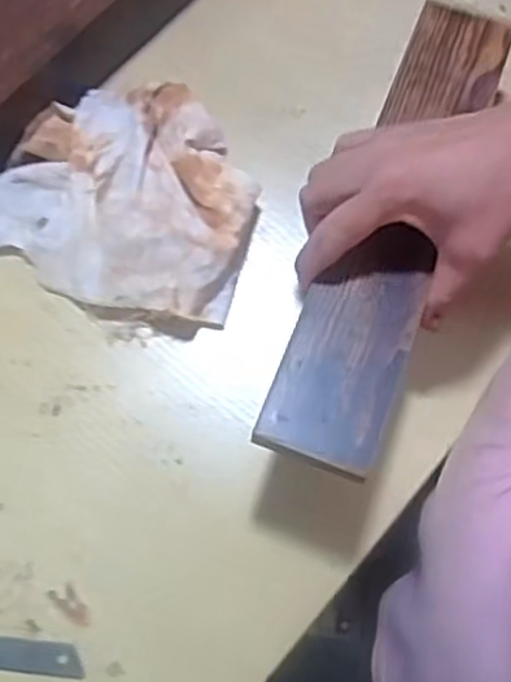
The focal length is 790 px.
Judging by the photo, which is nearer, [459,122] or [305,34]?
[459,122]

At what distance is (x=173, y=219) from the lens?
471 mm

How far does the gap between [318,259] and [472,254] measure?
78 millimetres

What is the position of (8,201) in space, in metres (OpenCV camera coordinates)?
(-0.159, -0.090, 0.506)

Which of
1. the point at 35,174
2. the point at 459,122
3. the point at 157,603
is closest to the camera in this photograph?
the point at 459,122

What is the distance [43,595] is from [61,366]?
0.447 feet

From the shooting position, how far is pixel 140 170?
484 mm

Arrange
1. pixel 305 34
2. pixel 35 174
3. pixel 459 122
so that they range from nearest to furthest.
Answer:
pixel 459 122 → pixel 35 174 → pixel 305 34

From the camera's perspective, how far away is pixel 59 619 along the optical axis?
0.447m

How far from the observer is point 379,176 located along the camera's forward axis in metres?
0.388

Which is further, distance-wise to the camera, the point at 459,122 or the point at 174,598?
the point at 174,598

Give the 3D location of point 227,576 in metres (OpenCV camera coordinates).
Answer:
(-0.016, 0.136, 0.454)

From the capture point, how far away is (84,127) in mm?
509

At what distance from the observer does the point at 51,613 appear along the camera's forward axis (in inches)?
17.62

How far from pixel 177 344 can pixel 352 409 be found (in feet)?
0.457

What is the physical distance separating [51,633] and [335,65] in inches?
16.49

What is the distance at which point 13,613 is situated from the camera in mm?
447

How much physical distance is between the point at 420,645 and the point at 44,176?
36.8 centimetres

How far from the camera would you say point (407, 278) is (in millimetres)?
425

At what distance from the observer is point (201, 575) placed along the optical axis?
455mm

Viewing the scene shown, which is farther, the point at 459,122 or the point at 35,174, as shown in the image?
the point at 35,174

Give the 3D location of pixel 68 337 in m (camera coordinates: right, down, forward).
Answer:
(-0.118, -0.002, 0.494)

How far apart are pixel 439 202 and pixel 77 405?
245 millimetres
